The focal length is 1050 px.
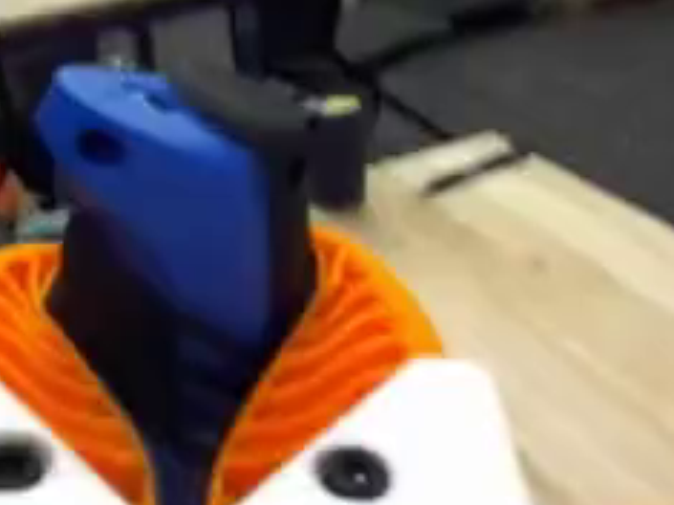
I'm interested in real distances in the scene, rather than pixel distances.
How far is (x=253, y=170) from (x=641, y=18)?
4.254 metres

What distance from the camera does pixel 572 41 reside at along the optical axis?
397.7 centimetres

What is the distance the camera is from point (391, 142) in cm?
326.5

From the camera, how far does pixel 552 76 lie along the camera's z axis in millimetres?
3676

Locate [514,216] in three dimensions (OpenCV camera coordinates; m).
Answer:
(0.162, -0.035, 1.028)

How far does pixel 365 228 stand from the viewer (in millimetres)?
1026

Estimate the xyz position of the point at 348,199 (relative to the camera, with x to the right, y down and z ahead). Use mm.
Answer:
(9, -54, 1076)

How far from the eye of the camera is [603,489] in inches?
28.01

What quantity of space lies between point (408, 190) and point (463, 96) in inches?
100.47

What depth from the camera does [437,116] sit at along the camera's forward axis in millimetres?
3443

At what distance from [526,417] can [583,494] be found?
7.7 centimetres

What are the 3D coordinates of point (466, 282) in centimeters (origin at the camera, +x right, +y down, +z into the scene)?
(10.6, 2.4, 93.0)

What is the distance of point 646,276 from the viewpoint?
3.041 feet

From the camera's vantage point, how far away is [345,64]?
282.0 cm

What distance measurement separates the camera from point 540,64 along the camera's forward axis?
12.450ft
